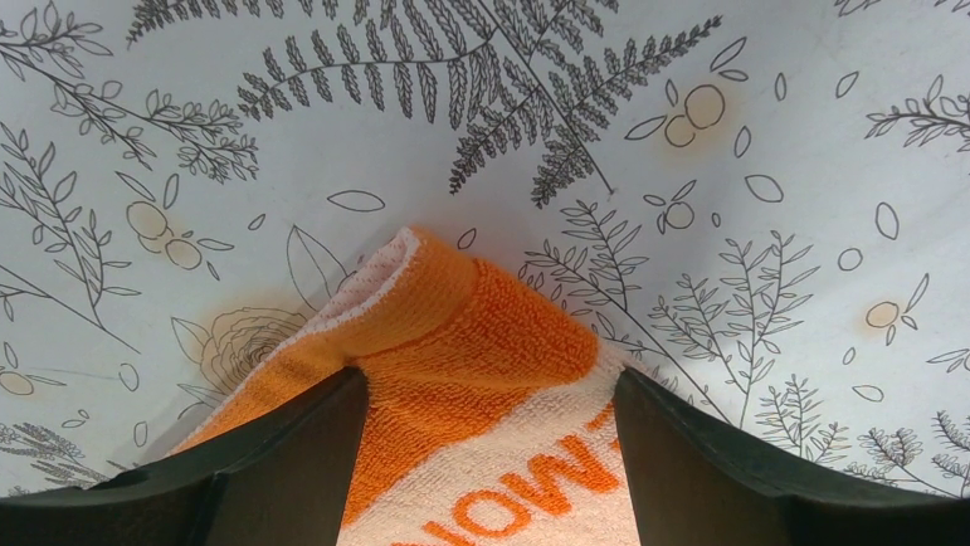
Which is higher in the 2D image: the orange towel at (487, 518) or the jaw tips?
The jaw tips are higher in the 2D image.
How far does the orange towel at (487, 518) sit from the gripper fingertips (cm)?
Around 5.5cm to the orange towel at (487, 518).
